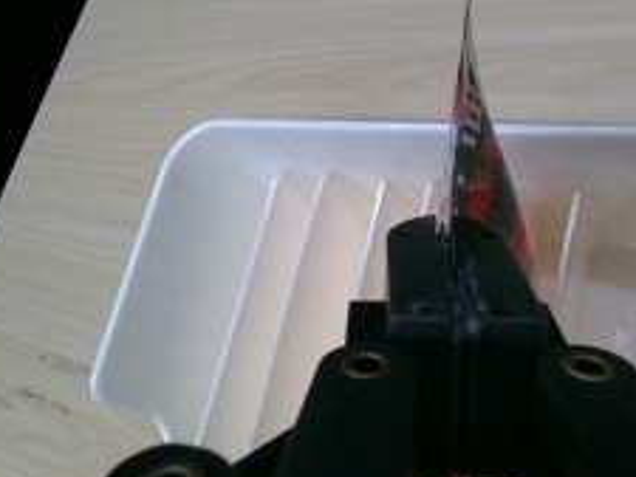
the surface at <120, 365> further than 620mm from cam
Answer: no
the surface at <609, 156> further than 300mm from cam
Answer: no
the surface at <142, 74> further than 300mm from cam
Answer: yes
